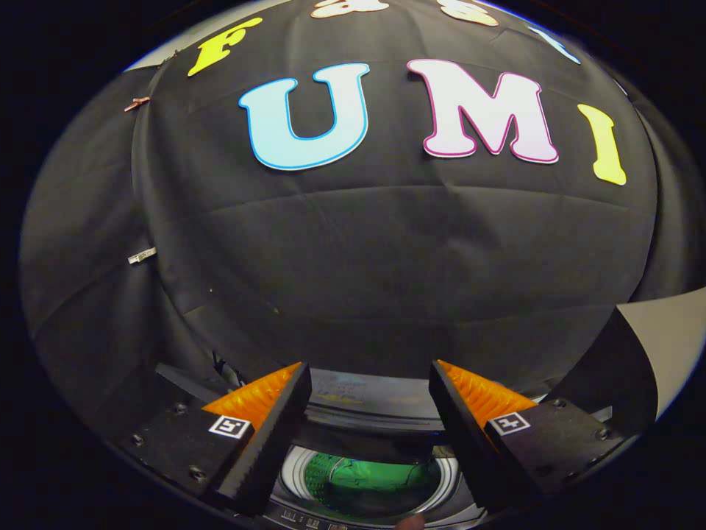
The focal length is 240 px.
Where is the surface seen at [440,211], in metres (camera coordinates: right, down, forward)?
(0.188, -0.134, 0.485)

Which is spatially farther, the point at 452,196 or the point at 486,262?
the point at 486,262

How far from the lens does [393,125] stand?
0.419 metres

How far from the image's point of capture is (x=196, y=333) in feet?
2.538

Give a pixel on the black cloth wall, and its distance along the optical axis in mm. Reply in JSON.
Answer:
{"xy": [395, 258], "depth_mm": 549}

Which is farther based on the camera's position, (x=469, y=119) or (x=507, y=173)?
(x=507, y=173)

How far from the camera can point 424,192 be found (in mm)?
473

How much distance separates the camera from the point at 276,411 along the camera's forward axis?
85mm

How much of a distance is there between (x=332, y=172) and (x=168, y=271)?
682 millimetres

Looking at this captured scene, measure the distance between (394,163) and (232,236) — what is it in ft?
1.499

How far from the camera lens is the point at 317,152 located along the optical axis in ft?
1.542

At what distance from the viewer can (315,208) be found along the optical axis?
0.528 meters

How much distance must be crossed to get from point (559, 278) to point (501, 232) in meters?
0.256

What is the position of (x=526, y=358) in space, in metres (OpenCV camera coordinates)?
(0.594, 0.366, 0.614)

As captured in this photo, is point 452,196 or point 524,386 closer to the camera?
point 452,196

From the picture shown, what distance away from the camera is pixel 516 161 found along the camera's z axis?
1.302 feet

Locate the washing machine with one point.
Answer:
[365,412]

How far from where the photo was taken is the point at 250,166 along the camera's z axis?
1.649 feet

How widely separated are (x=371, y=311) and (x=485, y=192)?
1.434 ft
